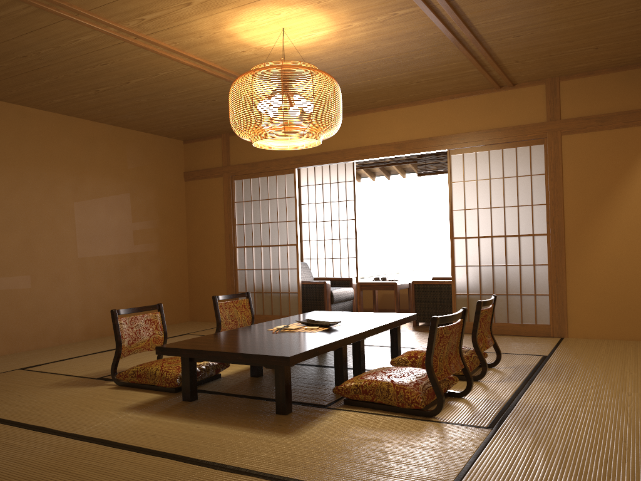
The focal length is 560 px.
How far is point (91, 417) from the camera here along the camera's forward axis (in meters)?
3.21

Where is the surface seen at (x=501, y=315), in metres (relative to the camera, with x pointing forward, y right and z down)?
(8.13, 2.65, 0.94)

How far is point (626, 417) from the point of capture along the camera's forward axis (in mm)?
2877

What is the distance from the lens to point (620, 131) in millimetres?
5068

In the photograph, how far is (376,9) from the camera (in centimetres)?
368

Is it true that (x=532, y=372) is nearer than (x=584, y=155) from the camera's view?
Yes

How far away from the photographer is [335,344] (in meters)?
3.42

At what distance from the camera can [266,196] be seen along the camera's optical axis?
35.7 ft

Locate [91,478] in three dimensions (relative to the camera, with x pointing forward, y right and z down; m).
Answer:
(2.32, -0.96, 0.95)

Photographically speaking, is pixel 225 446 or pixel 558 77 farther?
pixel 558 77

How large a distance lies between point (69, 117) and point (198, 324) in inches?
117

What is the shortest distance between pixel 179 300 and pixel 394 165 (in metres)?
3.57

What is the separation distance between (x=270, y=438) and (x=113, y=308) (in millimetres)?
4433

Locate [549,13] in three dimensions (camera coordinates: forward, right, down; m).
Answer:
(3.83, 1.58, -1.64)

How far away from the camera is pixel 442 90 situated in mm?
5639

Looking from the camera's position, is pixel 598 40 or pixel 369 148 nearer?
pixel 598 40

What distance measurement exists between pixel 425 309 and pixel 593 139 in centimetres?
248

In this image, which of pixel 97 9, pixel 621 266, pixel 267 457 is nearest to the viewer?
pixel 267 457

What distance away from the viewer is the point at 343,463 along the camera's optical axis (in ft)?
7.83

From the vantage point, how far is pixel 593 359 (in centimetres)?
430

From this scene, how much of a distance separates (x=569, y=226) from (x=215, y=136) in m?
4.51

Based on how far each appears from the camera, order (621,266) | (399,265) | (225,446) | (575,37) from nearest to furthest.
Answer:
1. (225,446)
2. (575,37)
3. (621,266)
4. (399,265)

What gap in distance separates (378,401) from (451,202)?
3.23m
